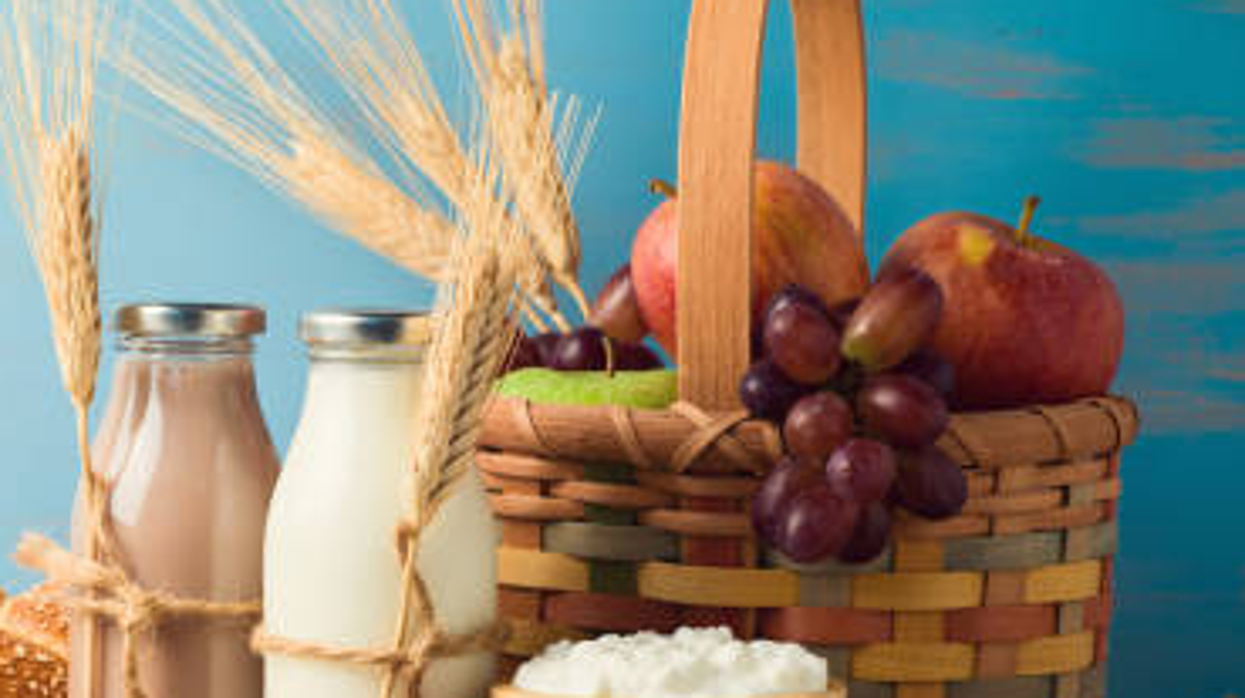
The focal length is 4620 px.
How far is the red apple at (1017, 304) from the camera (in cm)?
156.5
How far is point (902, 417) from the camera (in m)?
1.501
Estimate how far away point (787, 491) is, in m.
1.515
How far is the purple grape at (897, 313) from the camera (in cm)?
150.7
